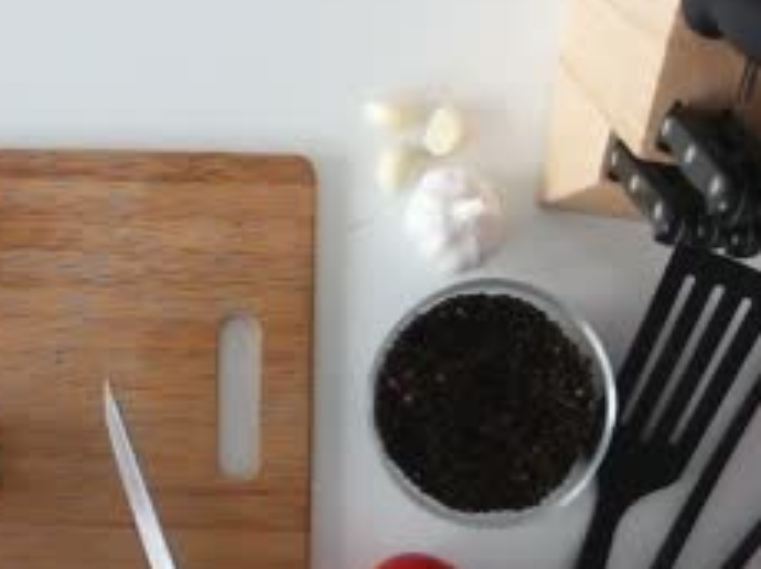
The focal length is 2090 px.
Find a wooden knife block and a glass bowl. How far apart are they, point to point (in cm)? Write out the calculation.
Wooden knife block: pixel (676, 57), depth: about 96.0 cm
Glass bowl: pixel (570, 332), depth: about 111.6 cm
Gap across the image: about 12.3 cm
Depth gap = 111.6 - 96.0 = 15.6 cm
Straight-line distance = sqrt(gap across the image^2 + depth gap^2) = sqrt(12.3^2 + 15.6^2) = 19.9 cm
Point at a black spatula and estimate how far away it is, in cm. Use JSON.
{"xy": [633, 468], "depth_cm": 114.4}
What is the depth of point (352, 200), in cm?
117.0
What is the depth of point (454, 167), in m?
1.157
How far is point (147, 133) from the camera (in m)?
1.169
